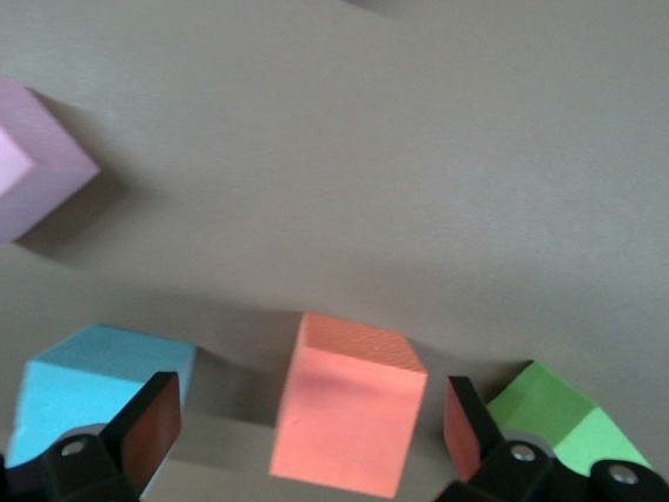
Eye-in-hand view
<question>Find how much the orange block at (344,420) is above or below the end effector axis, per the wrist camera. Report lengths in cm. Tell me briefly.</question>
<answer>Just 3.0 centimetres down.</answer>
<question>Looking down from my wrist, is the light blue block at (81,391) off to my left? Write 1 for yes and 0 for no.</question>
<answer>1</answer>
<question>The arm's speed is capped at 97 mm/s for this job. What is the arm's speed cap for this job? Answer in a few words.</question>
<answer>97 mm/s</answer>
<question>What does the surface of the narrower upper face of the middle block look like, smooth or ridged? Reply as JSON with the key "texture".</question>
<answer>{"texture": "ridged"}</answer>
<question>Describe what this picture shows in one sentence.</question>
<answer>Purple, blue, orange-pink and green blocks lie on a plain grey surface, with two black gripper fingers with reddish pads at the bottom.</answer>
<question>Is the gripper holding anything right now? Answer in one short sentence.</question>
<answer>No, its fingers are open and nothing is gripped between them.</answer>
